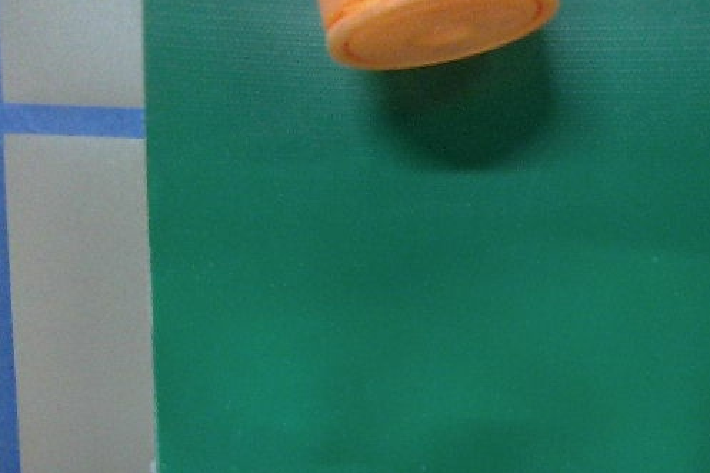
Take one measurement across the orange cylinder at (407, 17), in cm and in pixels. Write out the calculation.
Physical size ≈ 4.5 cm
Edges: (322, 17), (550, 17)
Size in the image = 550 - 322 = 228 px
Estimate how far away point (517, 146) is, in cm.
15.0
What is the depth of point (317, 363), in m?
0.159
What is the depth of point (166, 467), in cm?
16.4
